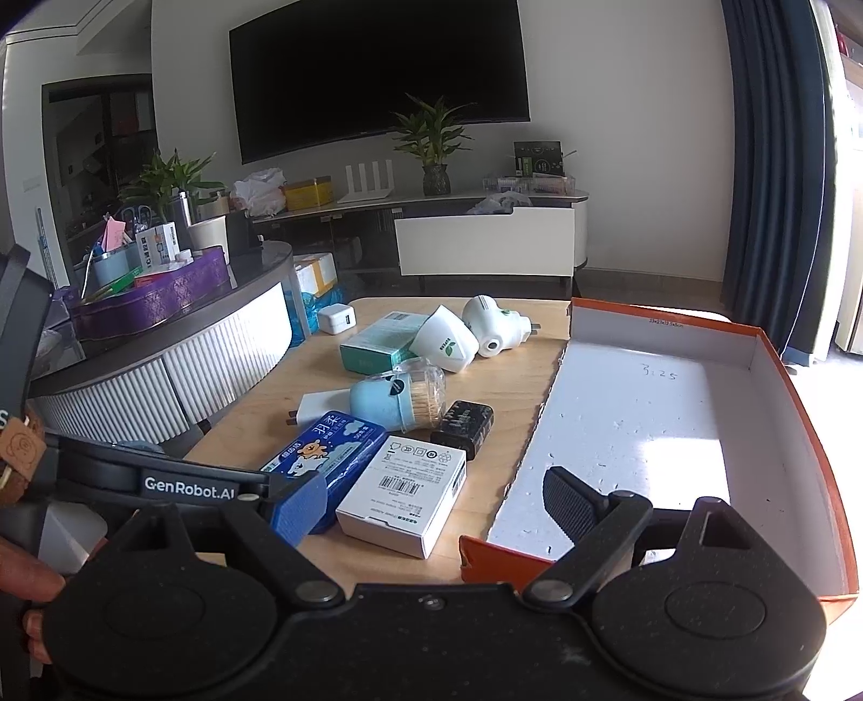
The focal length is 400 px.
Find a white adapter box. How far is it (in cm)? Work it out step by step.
Pixel: (403, 497)
Edges: (362, 472), (449, 513)
Size in pixels = sqrt((449 - 362)**2 + (513 - 472)**2) = 96 px
Actual size ~ 6.1 cm
Distance = focal length * actual size / size in pixels = 400 * 6.1 / 96 = 25.4 cm
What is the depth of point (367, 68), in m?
1.292
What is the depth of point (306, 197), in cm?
155.4
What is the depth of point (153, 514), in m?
0.072
